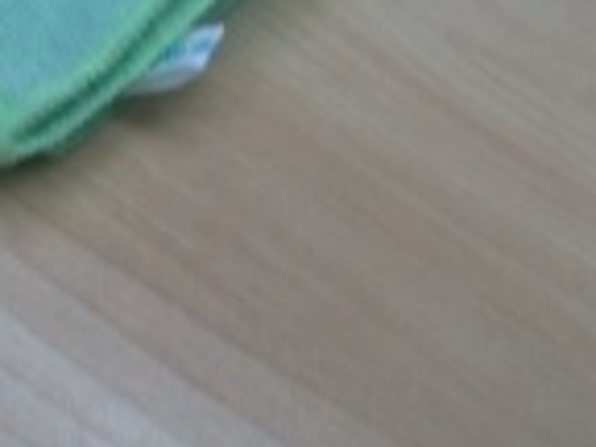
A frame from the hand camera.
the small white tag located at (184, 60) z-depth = 19.7 centimeters
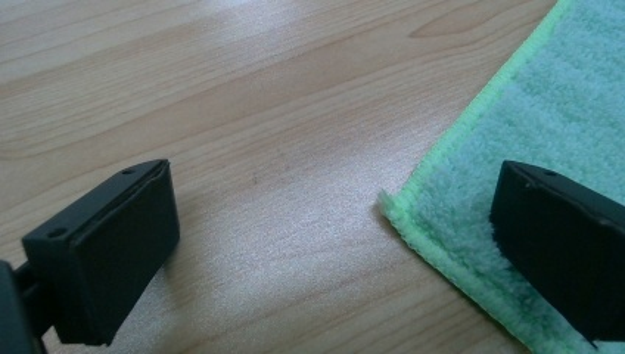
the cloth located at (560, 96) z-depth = 10.4 centimeters
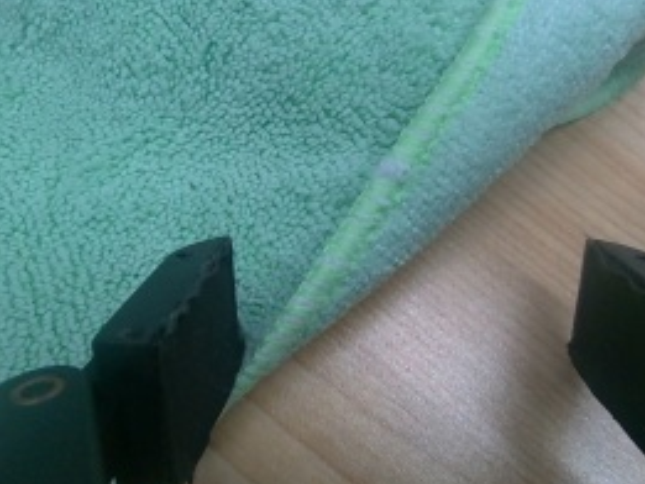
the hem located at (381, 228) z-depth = 8.9 centimeters
